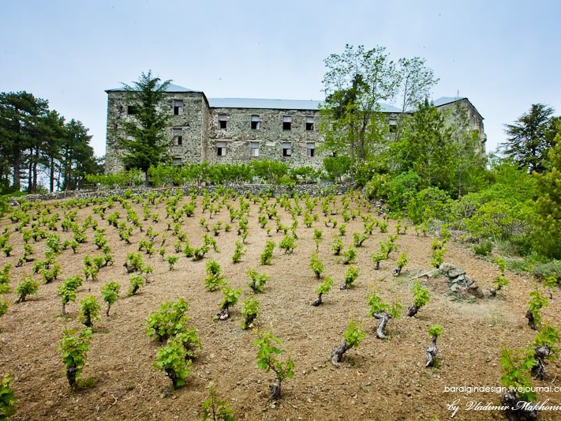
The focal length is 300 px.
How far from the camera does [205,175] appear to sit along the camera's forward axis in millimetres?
22339

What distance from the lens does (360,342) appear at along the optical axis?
14.8ft

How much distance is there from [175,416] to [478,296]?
598 cm

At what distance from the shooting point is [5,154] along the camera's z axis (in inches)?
1274

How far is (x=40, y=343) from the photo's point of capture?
4.72 metres

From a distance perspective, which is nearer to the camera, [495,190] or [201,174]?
[495,190]

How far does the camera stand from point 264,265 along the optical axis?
338 inches

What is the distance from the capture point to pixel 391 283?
6.89 meters

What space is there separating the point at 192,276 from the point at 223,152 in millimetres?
25605

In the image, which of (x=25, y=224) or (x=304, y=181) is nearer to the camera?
(x=25, y=224)

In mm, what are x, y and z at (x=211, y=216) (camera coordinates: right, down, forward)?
(-3680, 331, 15888)

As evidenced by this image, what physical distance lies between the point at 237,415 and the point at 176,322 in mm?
1935

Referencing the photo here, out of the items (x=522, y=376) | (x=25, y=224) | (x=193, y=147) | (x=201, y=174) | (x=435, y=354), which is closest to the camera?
(x=522, y=376)

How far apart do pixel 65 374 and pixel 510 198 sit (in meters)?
14.5

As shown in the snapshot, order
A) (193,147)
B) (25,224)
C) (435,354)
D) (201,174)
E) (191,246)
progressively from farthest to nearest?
(193,147), (201,174), (25,224), (191,246), (435,354)

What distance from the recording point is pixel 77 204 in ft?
60.9

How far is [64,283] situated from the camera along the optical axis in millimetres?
5915

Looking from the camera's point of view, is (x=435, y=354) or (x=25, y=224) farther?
(x=25, y=224)

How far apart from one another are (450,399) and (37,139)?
42.3 m

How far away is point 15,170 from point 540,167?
164ft

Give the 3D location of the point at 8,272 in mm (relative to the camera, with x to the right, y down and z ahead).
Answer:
(-7764, 1751, 8364)

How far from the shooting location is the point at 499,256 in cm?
894

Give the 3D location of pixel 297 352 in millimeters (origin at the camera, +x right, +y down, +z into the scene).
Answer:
(233, 2040, 4307)
